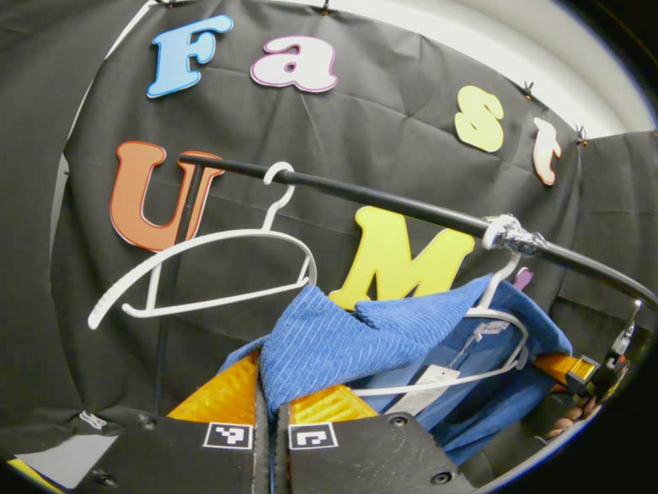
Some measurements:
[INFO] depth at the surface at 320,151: 587 millimeters.
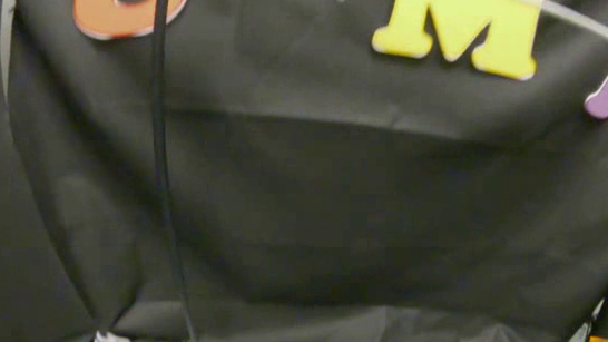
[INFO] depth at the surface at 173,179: 747 millimeters.
